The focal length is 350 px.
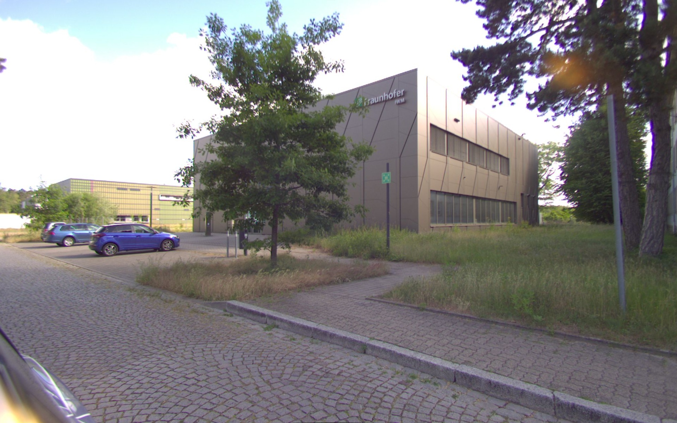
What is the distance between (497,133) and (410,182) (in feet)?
51.8

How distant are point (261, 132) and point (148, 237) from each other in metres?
12.8

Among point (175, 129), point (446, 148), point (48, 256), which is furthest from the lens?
point (446, 148)

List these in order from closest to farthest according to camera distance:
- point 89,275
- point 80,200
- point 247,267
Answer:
point 247,267 < point 89,275 < point 80,200

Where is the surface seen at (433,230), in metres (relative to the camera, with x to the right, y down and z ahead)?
(6.16, 1.18, 21.57)

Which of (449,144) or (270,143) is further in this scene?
(449,144)

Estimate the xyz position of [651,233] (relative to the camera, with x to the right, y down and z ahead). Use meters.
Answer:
(8.88, 0.63, 9.83)

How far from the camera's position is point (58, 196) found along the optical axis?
103 feet

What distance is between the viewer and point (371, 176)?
2246 cm

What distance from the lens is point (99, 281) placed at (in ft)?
32.0

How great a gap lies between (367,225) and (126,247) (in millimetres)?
12256

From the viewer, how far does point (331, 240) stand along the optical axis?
696 inches

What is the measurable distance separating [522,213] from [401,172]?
2332 cm

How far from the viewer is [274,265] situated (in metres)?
9.71

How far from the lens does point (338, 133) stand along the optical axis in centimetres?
926

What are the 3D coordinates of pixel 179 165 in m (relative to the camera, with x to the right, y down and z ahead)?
(-3.53, -1.00, 8.08)

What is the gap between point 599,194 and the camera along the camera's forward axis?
40452 millimetres

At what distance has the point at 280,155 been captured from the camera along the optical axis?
9.81 metres

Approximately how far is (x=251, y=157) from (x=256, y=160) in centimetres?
26

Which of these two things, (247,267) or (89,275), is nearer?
(247,267)

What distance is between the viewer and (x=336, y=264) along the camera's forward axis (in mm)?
11150

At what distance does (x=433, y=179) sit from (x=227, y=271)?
15.2 metres

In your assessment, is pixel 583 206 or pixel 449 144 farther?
pixel 583 206
